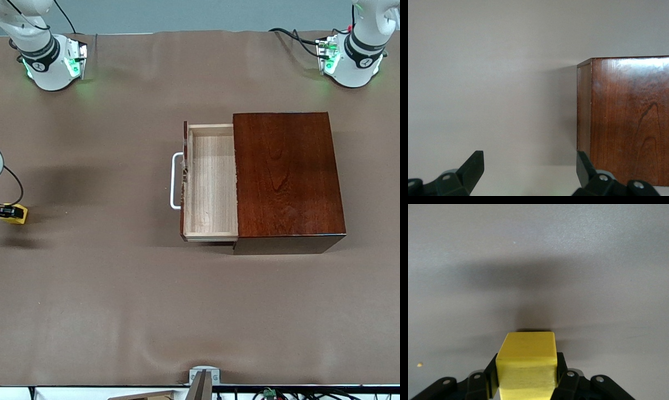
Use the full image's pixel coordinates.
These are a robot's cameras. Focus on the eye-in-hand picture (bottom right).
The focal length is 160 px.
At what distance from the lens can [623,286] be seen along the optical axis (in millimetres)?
156

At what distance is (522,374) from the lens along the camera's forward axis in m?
0.127

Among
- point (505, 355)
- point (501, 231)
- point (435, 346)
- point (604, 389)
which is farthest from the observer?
point (435, 346)

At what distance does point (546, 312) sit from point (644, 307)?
0.101 metres

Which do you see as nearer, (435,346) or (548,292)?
(548,292)

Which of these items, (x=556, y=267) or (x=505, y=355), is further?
(x=556, y=267)

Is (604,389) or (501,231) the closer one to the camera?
(604,389)

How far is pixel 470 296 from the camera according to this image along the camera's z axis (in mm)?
171

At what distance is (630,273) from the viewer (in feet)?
0.498

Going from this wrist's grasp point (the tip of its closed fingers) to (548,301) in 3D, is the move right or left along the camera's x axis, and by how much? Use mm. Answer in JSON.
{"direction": "right", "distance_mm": 20}

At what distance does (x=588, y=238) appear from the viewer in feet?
0.478

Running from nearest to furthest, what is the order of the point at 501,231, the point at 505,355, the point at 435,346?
the point at 505,355
the point at 501,231
the point at 435,346

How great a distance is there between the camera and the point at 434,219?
150 mm

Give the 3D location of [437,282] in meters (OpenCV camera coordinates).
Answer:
(-0.110, -0.022, 0.169)

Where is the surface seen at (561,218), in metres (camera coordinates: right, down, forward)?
(0.020, -0.076, 0.142)

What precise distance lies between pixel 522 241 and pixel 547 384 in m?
0.129

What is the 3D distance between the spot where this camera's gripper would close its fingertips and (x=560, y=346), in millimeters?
40

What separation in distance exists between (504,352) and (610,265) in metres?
0.127

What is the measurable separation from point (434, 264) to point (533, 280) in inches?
4.16

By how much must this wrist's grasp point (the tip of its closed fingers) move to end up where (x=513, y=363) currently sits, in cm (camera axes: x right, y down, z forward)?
(-1.0, -1.1, -3.9)

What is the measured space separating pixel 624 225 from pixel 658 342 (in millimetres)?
130

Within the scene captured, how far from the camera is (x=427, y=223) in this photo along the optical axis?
152mm

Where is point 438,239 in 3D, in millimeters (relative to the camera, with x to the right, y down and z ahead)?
(-100, -63, 156)

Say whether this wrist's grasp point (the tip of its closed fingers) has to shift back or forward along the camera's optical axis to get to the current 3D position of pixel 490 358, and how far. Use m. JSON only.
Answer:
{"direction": "forward", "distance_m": 0.029}

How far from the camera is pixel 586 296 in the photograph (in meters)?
0.162

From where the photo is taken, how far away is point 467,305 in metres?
0.174

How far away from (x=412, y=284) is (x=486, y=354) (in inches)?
4.47
